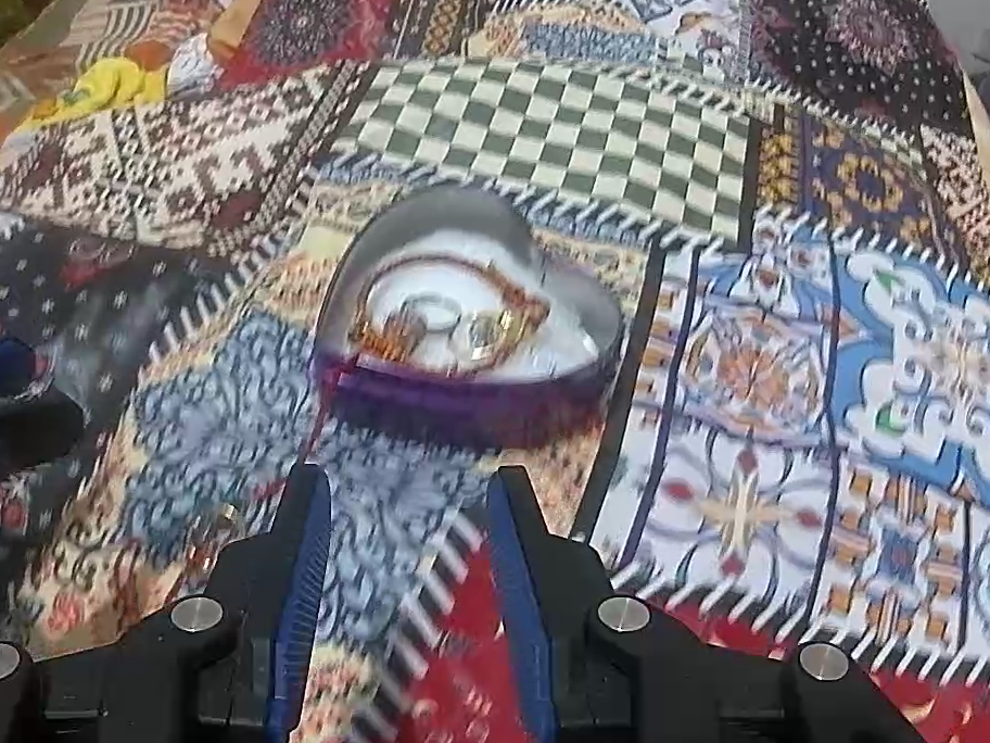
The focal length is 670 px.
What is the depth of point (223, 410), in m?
0.223
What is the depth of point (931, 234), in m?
0.269
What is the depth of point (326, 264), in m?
0.271
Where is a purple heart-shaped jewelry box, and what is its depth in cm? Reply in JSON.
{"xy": [405, 401], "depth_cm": 20.4}
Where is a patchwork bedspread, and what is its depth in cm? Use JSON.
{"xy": [719, 102], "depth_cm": 32.6}
